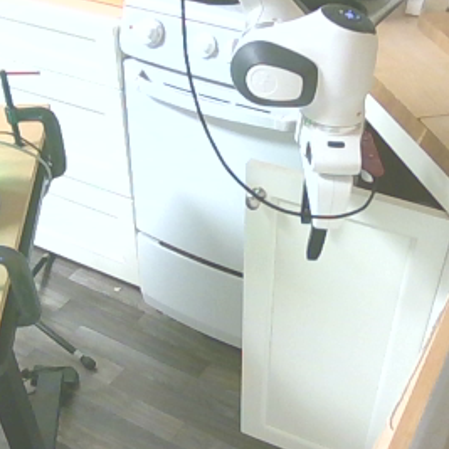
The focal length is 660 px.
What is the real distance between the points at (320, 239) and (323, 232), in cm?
1.5
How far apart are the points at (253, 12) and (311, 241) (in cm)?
31.9
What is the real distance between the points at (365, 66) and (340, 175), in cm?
13.6
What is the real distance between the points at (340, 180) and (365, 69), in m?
0.138
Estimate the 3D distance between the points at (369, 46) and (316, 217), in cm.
22.0
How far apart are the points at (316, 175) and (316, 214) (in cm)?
5.1
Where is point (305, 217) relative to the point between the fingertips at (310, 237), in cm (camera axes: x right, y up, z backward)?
-0.6, 3.1, -2.6
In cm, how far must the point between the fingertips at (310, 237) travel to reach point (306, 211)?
4.5
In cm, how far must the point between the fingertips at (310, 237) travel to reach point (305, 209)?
4.7
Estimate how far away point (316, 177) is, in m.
0.828
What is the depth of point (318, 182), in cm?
82.7
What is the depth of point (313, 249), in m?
0.947
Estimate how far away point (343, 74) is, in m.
0.789
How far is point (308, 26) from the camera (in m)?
0.779
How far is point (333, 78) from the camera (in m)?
0.793
